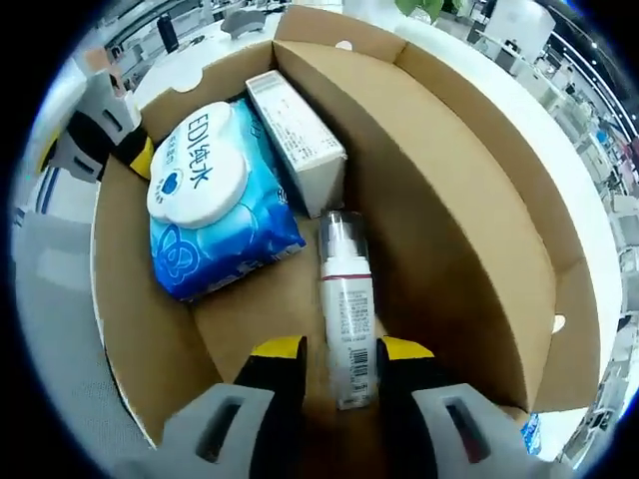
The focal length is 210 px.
For this image, determine the depth of point (471, 373). (in inches) Reply in plain English.
That's 3.0 inches.
For this image, determine the depth of point (464, 344). (in inches) Reply in plain English.
That's 3.0 inches.
For this image, determine the depth of point (380, 274). (in inches) Reply in plain English.
That's 5.3 inches.
For this image, determine the depth of point (398, 282). (in inches) Reply in plain English.
That's 4.6 inches.
For this image, determine the depth of point (294, 89). (in inches) Reply in plain English.
That's 4.5 inches.
For this image, determine the depth of point (221, 171). (in inches) Reply in plain English.
That's 3.7 inches.
